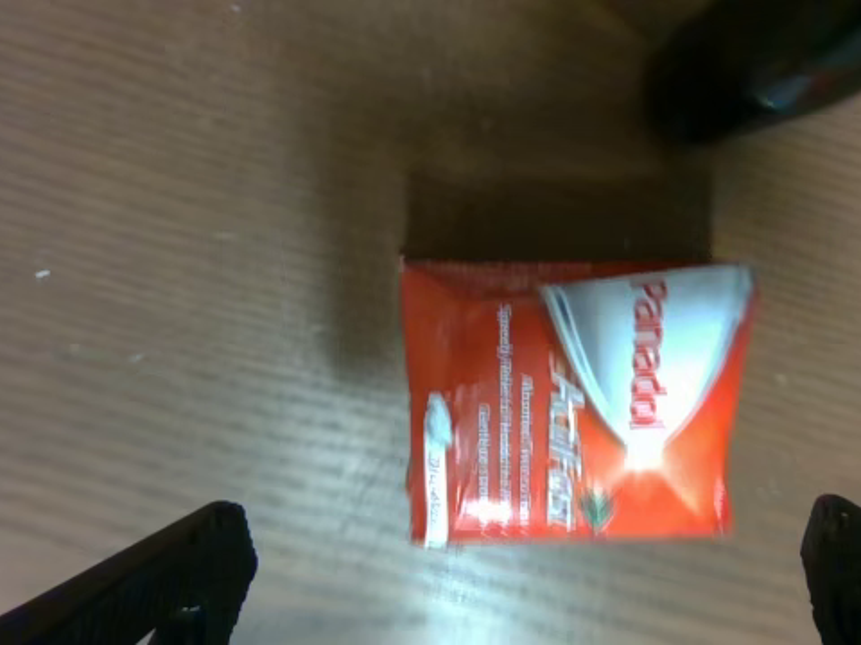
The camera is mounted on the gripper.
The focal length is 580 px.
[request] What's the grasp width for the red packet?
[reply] 3.1 in
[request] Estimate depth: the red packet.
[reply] 5.3 in
